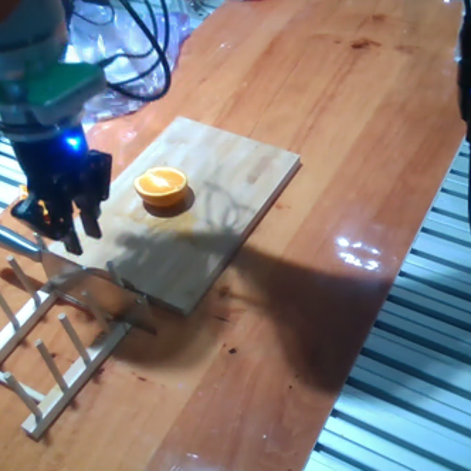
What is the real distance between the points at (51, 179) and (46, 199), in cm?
2.3
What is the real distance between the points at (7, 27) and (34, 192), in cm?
19.3
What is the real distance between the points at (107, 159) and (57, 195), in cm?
7.9
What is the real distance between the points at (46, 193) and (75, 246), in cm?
8.8
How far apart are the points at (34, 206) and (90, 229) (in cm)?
10.6
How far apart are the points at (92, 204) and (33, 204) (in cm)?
8.2
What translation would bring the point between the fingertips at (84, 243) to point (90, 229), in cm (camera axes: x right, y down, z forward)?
0.5, -1.7, 0.7
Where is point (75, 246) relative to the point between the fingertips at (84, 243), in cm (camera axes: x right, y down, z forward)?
0.0, 0.2, -2.8
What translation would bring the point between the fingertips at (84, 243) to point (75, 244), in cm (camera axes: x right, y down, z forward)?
0.0, 0.0, -2.9
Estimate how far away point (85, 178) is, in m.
0.746
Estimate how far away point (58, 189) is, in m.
0.721
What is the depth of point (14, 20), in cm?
57.7
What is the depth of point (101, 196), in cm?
78.9
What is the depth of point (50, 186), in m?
0.713
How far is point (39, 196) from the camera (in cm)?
70.7
